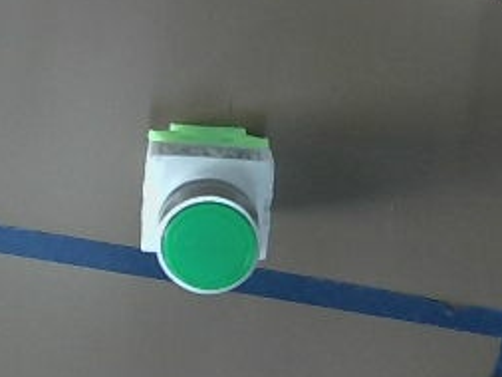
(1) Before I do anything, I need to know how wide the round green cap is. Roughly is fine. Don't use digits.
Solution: One inch.
